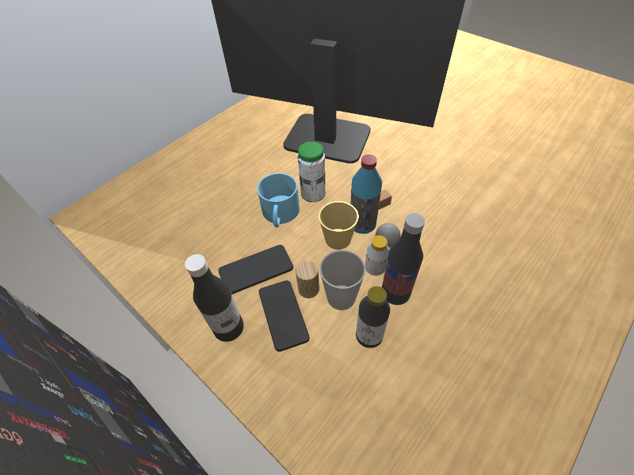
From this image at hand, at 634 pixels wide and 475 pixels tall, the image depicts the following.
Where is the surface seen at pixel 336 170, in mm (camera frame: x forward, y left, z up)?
(1011, -51, 177)

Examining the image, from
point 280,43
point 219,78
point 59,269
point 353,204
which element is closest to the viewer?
point 353,204

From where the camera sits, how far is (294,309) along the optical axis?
76.2 cm

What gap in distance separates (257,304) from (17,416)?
0.404 m

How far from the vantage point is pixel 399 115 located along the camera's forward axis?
0.955 metres

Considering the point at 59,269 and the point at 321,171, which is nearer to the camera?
the point at 321,171

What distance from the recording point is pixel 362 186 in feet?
2.523

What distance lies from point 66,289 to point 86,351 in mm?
759

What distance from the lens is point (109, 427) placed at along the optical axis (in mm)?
781

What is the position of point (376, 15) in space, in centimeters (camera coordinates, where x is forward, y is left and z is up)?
(79.2, -12.2, 46.0)

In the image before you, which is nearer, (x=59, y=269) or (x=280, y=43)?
(x=280, y=43)

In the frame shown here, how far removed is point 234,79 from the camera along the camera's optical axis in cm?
103.6

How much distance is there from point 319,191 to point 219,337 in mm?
403

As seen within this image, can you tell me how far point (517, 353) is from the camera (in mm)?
703

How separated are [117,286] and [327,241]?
0.460 m

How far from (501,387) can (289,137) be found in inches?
31.30

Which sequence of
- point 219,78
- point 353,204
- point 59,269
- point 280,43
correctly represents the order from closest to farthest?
point 353,204, point 280,43, point 219,78, point 59,269

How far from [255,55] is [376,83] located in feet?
1.027

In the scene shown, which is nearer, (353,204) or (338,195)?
(353,204)

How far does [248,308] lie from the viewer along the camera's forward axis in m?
0.776

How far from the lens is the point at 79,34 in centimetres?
79.1

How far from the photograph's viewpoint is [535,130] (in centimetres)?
108.5

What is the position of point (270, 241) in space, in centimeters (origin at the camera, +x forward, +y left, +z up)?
(87.7, 10.6, -0.8)
